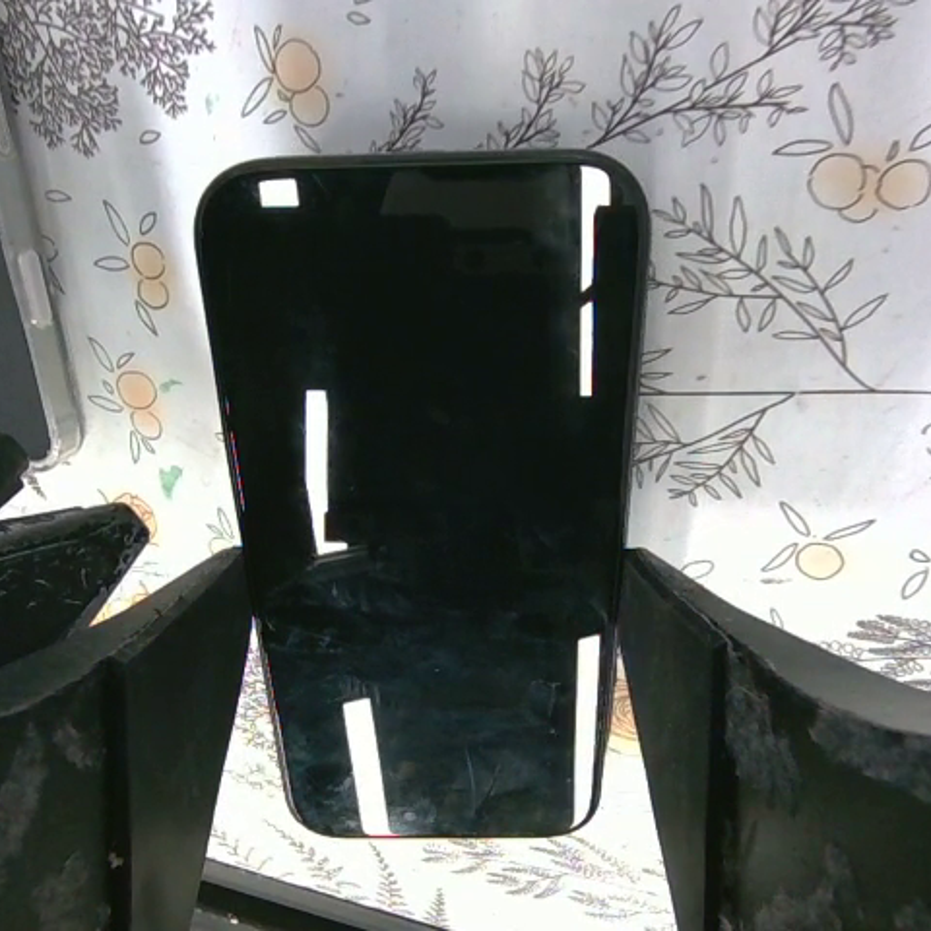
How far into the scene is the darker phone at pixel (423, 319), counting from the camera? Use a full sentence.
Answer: From the lens, the darker phone at pixel (423, 319) is about 0.122 meters away.
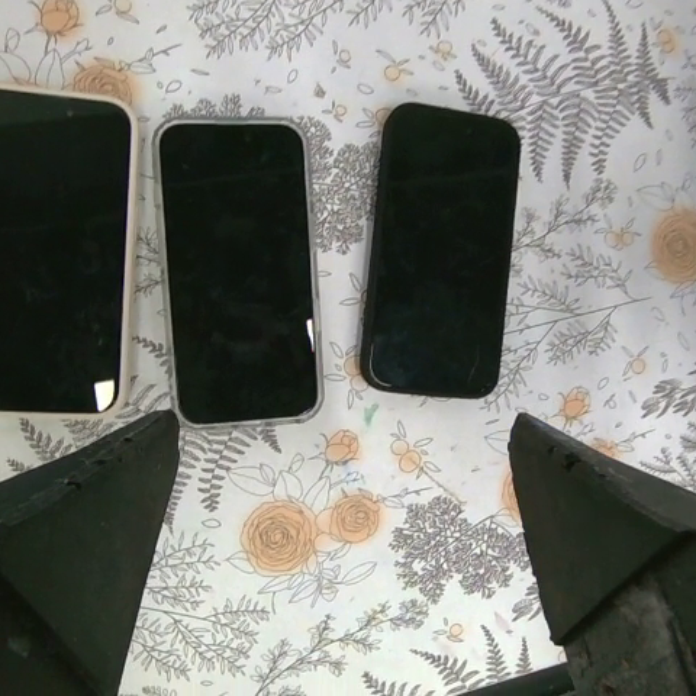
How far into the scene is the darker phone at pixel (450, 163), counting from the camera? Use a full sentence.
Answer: From the lens, the darker phone at pixel (450, 163) is about 0.299 meters away.
